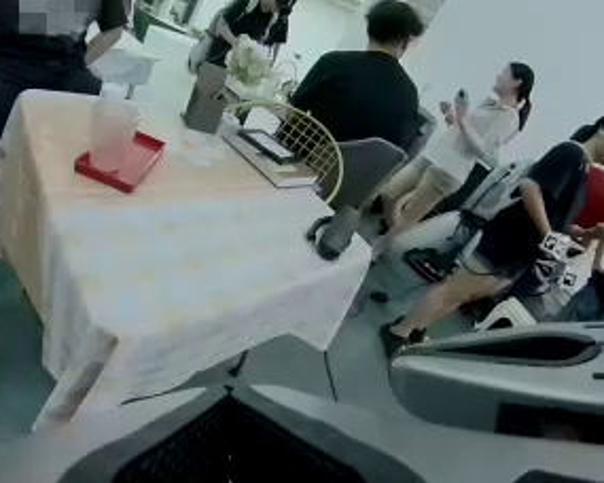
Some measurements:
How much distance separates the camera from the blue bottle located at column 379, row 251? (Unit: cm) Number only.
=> Not in this picture
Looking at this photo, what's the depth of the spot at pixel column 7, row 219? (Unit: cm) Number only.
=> 51.0
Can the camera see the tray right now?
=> Yes
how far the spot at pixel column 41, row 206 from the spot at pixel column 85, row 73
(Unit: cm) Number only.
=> 79.5
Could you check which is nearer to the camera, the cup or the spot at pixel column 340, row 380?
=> cup
